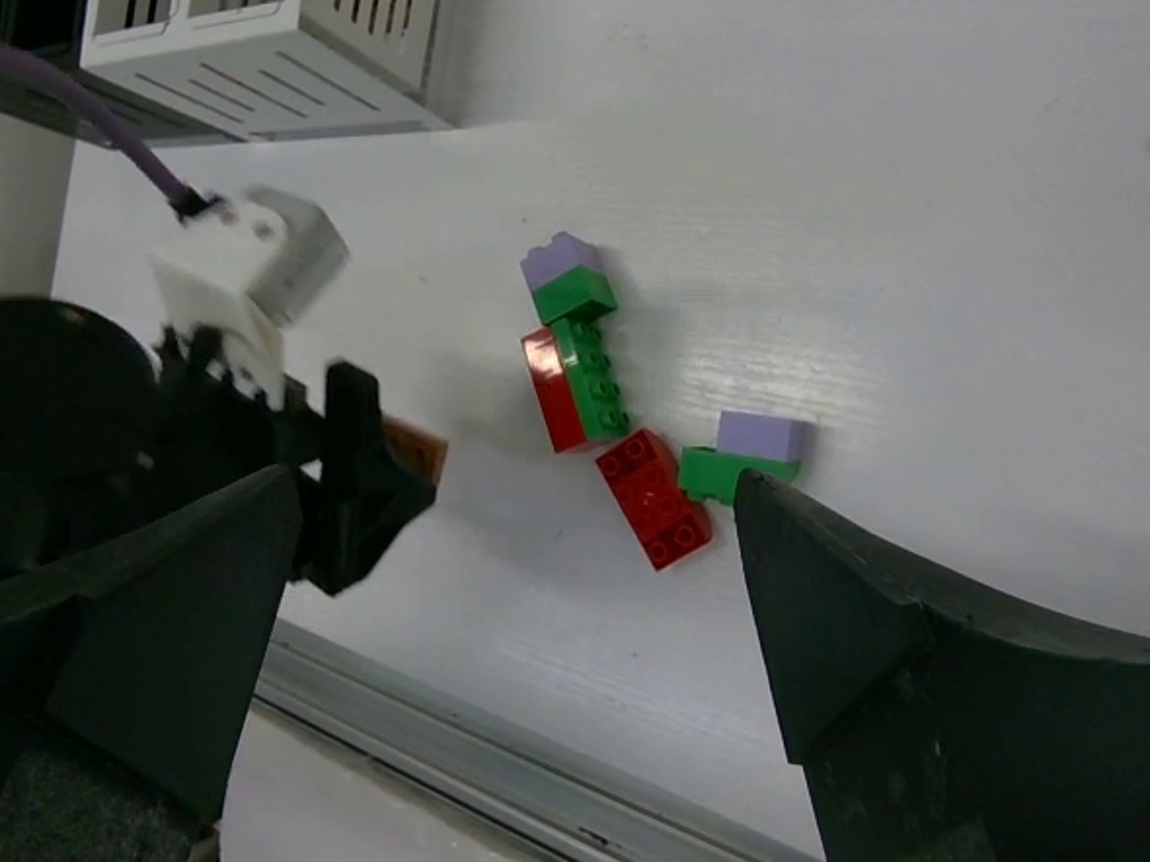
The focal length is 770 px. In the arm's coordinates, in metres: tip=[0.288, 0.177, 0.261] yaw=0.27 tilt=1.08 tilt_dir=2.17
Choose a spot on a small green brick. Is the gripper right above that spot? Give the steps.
Small green brick: at (579, 295)
Going straight down, the gripper lands at: (803, 483)
Error right in the picture ≈ -0.098 m
Error up in the picture ≈ 0.093 m
Picture right, in the arm's axes = (cos(yaw), sin(yaw)) = (cos(0.27), sin(0.27)) = (0.964, 0.267)
Picture up, in the arm's axes = (-sin(yaw), cos(yaw)) = (-0.267, 0.964)
Move = error right * picture right + error up * picture up = -0.098 * (0.964, 0.267) + 0.093 * (-0.267, 0.964) = (-0.119, 0.063) m
New position = tip + move = (0.288, 0.177) + (-0.119, 0.063) = (0.169, 0.240) m
Length of the move = sqrt((-0.119)^2 + 0.063^2) = 0.135 m
Lined up (within 0.02 m)? 0.135 >= 0.02, so no
